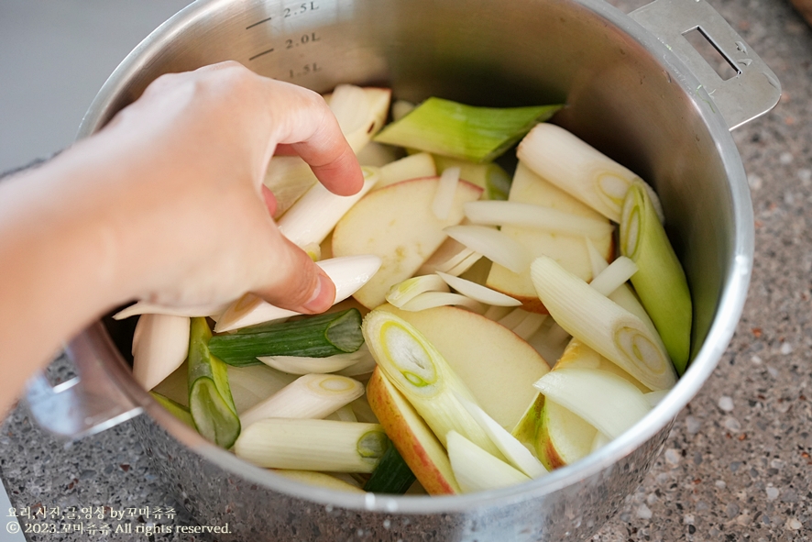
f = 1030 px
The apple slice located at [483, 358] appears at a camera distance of 13 inches.
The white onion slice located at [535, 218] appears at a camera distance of 14 inches.
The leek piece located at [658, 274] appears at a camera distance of 13 inches.
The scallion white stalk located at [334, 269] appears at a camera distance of 13 inches.
